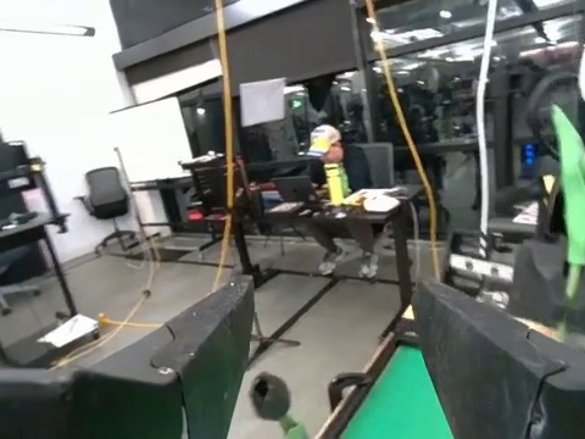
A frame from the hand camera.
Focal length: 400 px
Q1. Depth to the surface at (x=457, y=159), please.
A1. about 3.506 meters

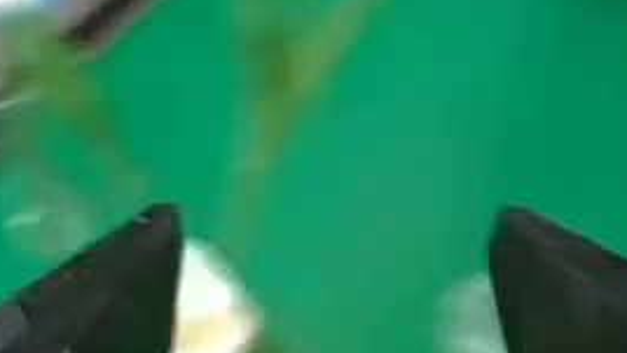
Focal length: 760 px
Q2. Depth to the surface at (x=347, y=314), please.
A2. about 0.503 meters

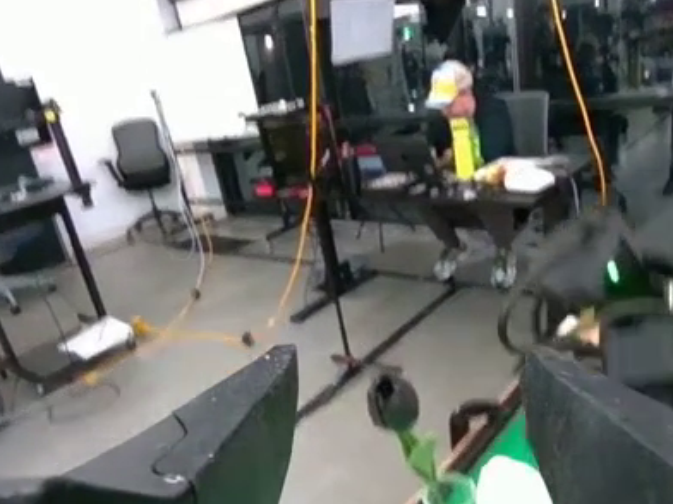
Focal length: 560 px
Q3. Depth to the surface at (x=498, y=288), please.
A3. about 3.064 meters

